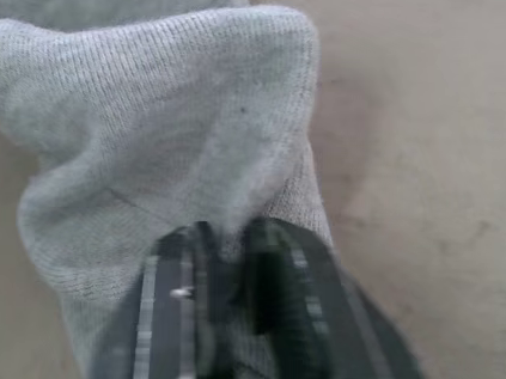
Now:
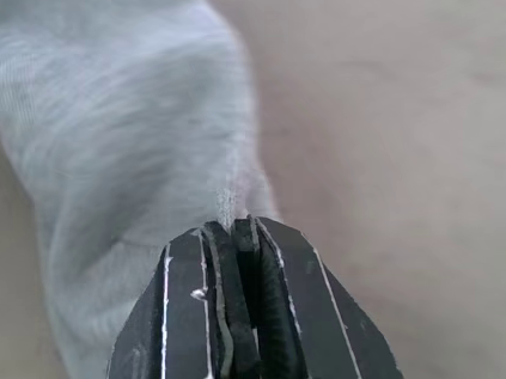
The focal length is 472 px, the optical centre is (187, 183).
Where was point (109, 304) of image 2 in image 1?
hidden
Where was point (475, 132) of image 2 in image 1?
out of view
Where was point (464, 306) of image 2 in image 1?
out of view
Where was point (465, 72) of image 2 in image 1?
out of view
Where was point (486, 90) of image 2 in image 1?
out of view
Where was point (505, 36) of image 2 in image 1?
out of view
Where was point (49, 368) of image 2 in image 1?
out of view
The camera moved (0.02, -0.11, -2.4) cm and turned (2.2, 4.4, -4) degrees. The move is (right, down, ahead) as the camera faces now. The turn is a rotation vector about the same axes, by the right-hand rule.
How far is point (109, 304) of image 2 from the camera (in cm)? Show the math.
Same point in image 1: hidden, so can't triangulate
Depth: about 12.3 cm
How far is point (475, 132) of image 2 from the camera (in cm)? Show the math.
Same point in image 1: out of view, so can't triangulate
Depth: about 12.9 cm
